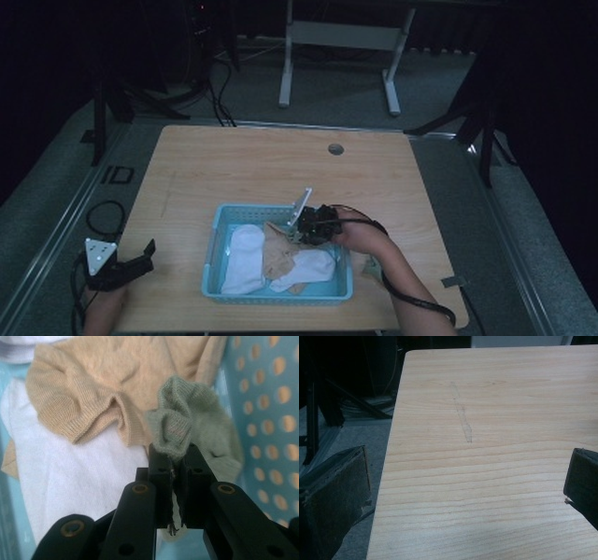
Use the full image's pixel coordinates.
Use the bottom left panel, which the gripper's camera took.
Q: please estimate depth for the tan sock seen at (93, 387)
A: 128 millimetres
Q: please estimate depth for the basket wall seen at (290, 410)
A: 100 millimetres
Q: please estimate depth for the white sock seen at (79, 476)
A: 124 millimetres
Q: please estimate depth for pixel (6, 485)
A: 145 millimetres
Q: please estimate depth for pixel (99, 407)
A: 120 millimetres
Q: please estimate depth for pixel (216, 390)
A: 152 millimetres
